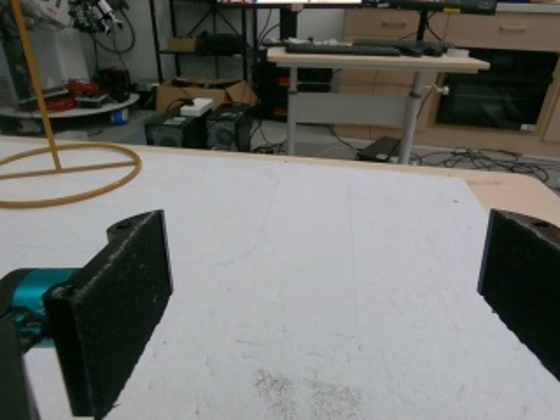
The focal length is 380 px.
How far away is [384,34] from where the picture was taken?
224.4 cm

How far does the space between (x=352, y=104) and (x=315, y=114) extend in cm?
17.8

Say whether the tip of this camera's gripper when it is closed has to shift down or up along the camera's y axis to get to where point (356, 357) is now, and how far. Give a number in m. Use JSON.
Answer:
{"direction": "down", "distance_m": 0.069}

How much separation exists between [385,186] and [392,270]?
0.14 m

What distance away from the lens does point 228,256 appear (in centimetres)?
26.9

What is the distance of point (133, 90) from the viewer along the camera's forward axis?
9.998ft

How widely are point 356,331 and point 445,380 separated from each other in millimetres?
49

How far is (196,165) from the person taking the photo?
16.49 inches

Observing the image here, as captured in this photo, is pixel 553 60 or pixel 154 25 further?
pixel 154 25

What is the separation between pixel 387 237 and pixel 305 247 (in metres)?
0.07

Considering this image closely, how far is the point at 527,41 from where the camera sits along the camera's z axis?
2100mm

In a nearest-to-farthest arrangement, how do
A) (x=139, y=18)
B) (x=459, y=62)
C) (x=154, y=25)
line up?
(x=459, y=62) → (x=154, y=25) → (x=139, y=18)

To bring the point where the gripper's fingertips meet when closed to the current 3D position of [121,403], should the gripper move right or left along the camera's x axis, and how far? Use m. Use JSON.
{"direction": "left", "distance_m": 0.081}

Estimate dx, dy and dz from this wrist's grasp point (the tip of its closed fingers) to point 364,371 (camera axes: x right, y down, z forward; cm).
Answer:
(3.1, 7.3, 7.3)

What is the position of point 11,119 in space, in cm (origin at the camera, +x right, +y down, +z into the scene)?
(-187.5, -63.0, 266.2)

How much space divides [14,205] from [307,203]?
0.828 feet

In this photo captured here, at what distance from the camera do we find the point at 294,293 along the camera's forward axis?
0.24 meters

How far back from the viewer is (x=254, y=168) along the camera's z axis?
415 mm

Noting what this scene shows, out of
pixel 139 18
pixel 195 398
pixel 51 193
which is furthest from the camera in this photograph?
pixel 139 18

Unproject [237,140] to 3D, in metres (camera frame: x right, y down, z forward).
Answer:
(-0.199, -0.323, 1.781)

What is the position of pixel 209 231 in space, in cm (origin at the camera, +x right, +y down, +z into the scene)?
(-5.5, 1.7, 29.9)

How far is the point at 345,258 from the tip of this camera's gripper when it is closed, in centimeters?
16.4

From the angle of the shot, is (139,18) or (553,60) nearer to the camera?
(553,60)

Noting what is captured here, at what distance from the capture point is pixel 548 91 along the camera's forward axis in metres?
2.21

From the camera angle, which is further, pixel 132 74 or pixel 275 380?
pixel 132 74

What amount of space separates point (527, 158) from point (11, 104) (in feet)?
11.55

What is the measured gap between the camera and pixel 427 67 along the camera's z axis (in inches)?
51.57
